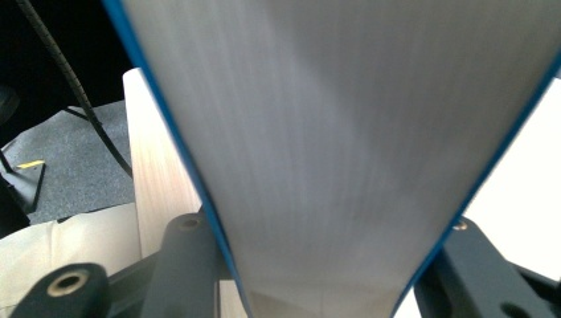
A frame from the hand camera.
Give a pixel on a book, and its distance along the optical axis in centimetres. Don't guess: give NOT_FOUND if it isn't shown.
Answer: (331, 133), 4.8 cm
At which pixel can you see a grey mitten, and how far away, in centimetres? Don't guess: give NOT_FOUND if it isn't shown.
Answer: NOT_FOUND
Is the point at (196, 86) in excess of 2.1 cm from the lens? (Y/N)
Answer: Y
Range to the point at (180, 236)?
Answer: approximately 6.9 cm
